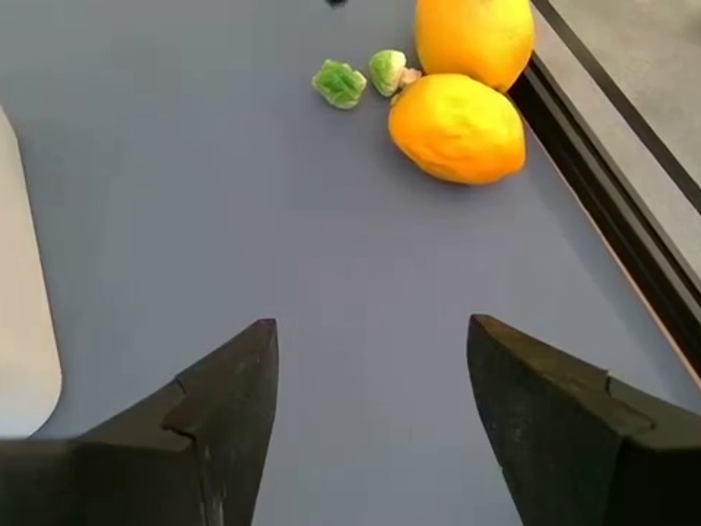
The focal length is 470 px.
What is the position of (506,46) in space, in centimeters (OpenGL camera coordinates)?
(8.9, 12.5, -27.7)

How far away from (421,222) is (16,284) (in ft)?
0.652

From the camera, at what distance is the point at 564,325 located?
265mm

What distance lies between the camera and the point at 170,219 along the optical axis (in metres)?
0.244

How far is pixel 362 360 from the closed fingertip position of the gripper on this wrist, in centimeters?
12.8

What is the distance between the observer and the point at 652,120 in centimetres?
162.3

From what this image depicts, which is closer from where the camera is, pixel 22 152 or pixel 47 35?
pixel 22 152

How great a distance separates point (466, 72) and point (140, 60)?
0.200 meters

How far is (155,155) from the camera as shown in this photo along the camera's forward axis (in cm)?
25.8

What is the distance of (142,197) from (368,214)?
0.407ft

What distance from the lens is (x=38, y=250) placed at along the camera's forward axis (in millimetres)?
224

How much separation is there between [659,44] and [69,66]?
2.128 m

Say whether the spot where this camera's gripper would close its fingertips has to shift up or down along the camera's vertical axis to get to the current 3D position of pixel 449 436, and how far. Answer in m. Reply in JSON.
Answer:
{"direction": "down", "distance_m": 0.064}

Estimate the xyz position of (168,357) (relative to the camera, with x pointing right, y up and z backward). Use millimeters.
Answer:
(-85, -44, -216)

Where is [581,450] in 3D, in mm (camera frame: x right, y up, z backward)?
(32, -26, -68)

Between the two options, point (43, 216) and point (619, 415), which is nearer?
point (619, 415)

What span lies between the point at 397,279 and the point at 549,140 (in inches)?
5.80

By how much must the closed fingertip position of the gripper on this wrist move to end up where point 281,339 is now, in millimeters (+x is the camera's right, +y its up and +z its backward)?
(-38, -19, -121)

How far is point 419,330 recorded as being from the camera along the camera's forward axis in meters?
0.247

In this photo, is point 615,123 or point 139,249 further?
point 615,123

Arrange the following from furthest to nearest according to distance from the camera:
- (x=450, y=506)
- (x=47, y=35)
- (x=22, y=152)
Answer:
1. (x=47, y=35)
2. (x=22, y=152)
3. (x=450, y=506)

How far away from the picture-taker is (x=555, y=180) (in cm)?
30.7

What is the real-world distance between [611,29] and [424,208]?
1949mm

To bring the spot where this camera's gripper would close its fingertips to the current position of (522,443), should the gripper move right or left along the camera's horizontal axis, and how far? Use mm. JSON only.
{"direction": "right", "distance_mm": 26}

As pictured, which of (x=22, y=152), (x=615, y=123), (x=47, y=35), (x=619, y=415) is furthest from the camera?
(x=615, y=123)

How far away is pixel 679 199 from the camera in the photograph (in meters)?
1.498

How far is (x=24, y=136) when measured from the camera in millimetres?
247
